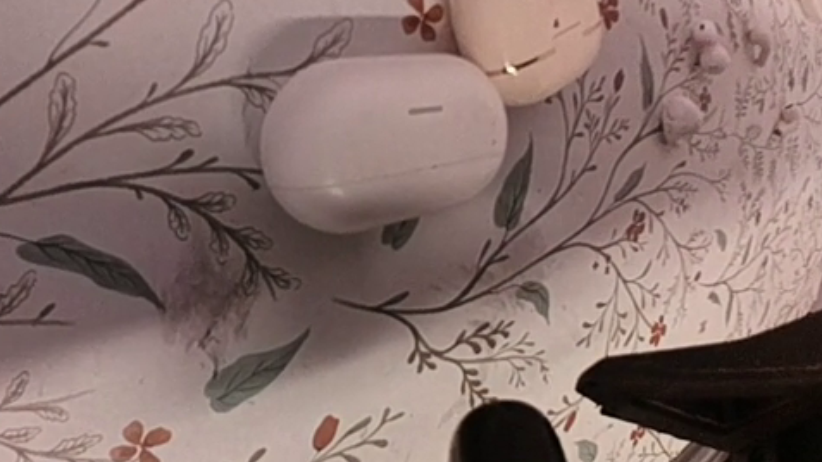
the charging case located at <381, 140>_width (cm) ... 3.8
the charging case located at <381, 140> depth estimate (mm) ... 123
